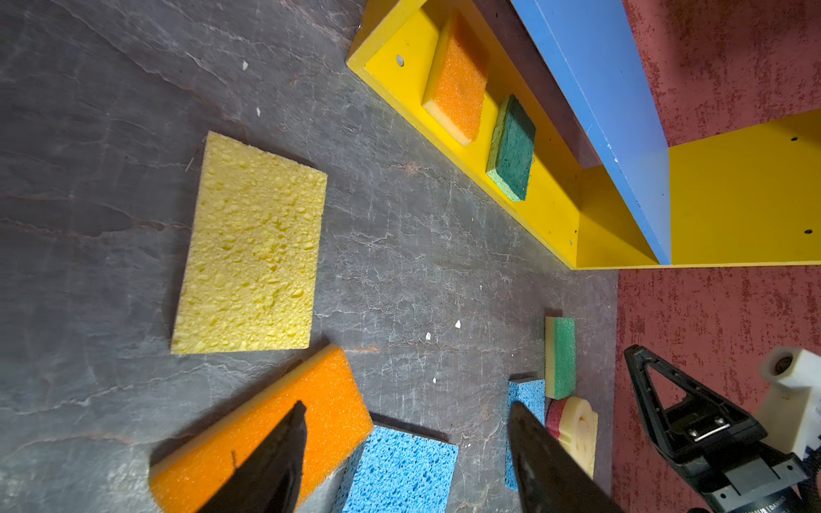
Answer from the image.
Horizontal alignment with the yellow sponge located at (246, 296) requires moving which way, left or right?
=> left
What lateral correction lines the TCP up with the dark green sponge located at (514, 132) in centimeters? Count left as positive.
=> -14.6
The orange sponge located at (457, 81): lateral and vertical shift needed to align the TCP in centimeters? Positive means left and up.
=> (-5.7, 10.4)
how far do I still have to push forward to be even with the orange sponge located at (457, 81)
Answer in centimeters.
=> 28.4
How far would my fingertips travel in a straight line to get to the blue sponge located at (397, 476) in centimeters?
=> 19.7
Is the dark green sponge located at (514, 132) still farther away than 70 cm along the line the tool tip is pointing? (yes/no)
=> No
Give the along-axis distance from the fingertip plane to the yellow sponge located at (246, 296). Answer in centimeters.
=> 8.8
